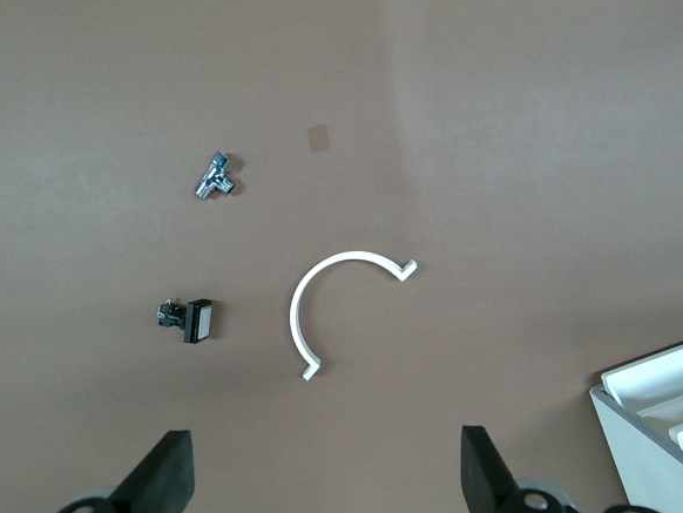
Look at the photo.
Operator: Checking: how far is pixel (421,364) from my camera right now? Tell me briefly.
Robot: Approximately 0.577 m.
Operator: In this picture, how far from the camera is pixel (266,68)? Tell me briefly.
Robot: Close to 0.550 m.
Operator: What is the depth value of pixel (658,101)? Tell me briefly.
Robot: It's about 0.531 m away.
Operator: I want to know how far pixel (167,75) is from the camera. Tell me briefly.
Robot: Its depth is about 0.556 m.
